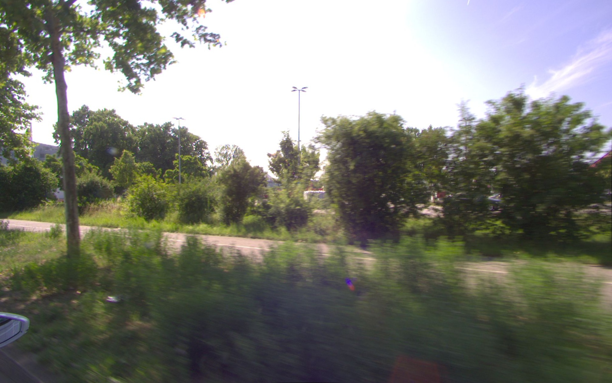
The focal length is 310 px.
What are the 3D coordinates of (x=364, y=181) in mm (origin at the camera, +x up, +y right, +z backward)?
(516, 1978, -10707)

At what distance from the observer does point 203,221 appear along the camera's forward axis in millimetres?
15256

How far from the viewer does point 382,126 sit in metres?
9.85

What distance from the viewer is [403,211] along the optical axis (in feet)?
34.1

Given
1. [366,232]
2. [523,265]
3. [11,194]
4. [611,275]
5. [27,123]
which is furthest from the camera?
[11,194]

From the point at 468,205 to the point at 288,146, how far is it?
15.1m

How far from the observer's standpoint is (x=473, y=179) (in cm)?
839

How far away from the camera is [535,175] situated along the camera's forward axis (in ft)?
27.0

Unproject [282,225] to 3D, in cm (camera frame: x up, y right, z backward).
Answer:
(-106, -93, -1241)

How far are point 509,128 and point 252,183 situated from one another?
9.84m

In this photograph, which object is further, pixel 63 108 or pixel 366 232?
pixel 366 232

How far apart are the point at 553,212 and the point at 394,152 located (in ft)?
14.0

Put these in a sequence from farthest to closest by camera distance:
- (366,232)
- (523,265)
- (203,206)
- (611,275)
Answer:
(203,206) > (366,232) > (523,265) > (611,275)

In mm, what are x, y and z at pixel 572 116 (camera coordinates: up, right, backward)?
(1867, 6404, -7515)

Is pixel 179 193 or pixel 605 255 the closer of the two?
pixel 605 255

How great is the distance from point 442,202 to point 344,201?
9.55 ft

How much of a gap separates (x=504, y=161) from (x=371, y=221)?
3.94m

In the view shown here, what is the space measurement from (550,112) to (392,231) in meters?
5.30

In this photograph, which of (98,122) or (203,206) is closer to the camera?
(203,206)

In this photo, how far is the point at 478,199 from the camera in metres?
8.76

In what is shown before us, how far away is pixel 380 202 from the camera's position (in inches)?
391

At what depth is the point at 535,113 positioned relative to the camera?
7866 mm

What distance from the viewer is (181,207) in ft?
53.4
